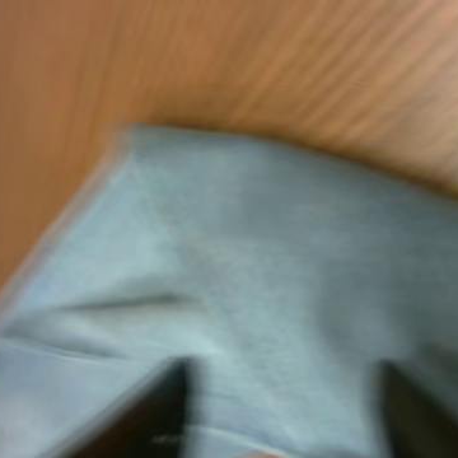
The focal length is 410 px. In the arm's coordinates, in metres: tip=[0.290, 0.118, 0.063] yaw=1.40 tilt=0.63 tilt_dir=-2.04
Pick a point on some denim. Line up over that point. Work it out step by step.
Denim: pixel (251, 256)
Where the gripper would land: (402, 279)
Offset right in the image ≈ -0.075 m
Offset up in the image ≈ -0.007 m, after correcting for the viewing angle (in raw pixels, the point is above the landing spot)
Image right, in the arm's axes = (cos(yaw), sin(yaw)) = (cos(1.40), sin(1.40)) = (0.170, 0.985)
Image up, in the arm's axes = (-sin(yaw), cos(yaw)) = (-0.985, 0.170)
Move = offset right × image right + offset up × image up = -0.075 × (0.170, 0.985) + (-0.007) × (-0.985, 0.170) = (-0.006, -0.075) m
Target = tip + move = (0.290, 0.118) + (-0.006, -0.075) = (0.284, 0.043) m
Length of the move = √((-0.006)² + (-0.075)²) = 0.075 m
Lined up already (within 0.02 m)? 0.075 ≥ 0.02, so no
